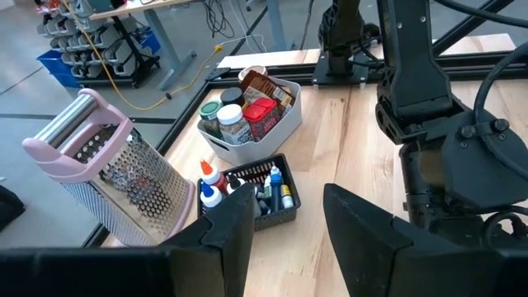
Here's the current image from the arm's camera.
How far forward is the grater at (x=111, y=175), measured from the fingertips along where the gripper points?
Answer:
23.1 centimeters
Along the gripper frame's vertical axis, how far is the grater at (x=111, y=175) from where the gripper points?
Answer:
down: 9.9 centimeters
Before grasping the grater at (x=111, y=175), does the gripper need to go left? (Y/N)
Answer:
Y
